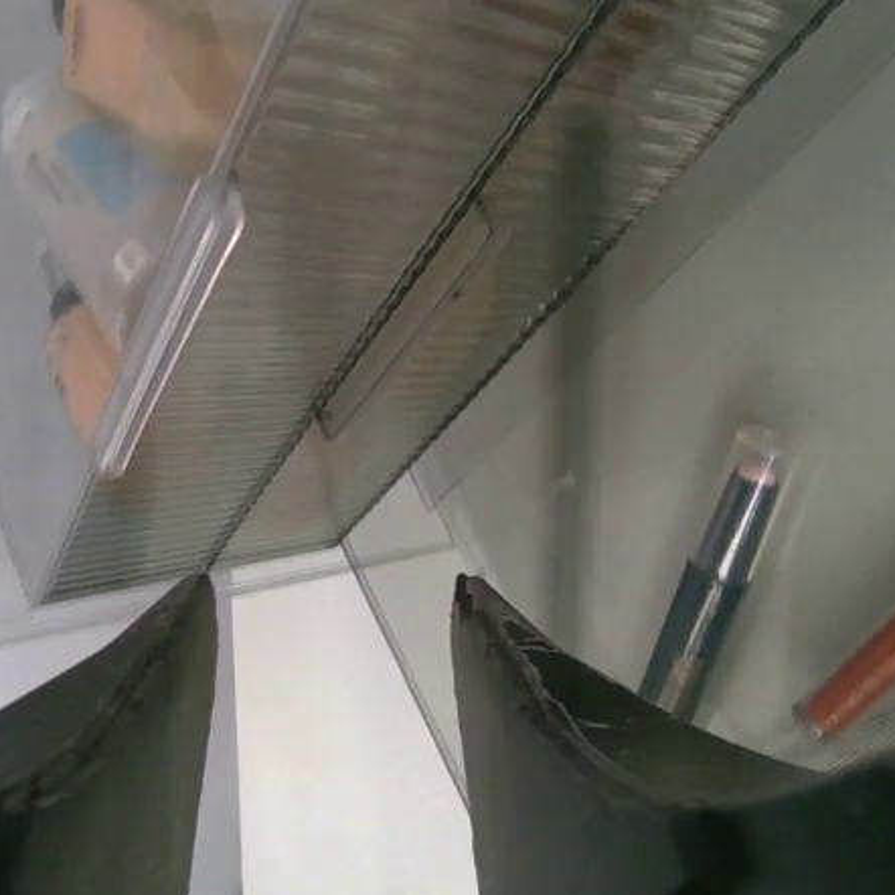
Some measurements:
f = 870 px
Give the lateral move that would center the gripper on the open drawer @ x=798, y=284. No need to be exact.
For the open drawer @ x=798, y=284: 0.12 m to the right.
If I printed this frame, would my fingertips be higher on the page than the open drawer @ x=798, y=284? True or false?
False.
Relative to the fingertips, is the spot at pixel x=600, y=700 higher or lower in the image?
The spot at pixel x=600, y=700 is lower in the image.
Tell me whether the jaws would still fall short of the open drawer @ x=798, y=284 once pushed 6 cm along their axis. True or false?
True.
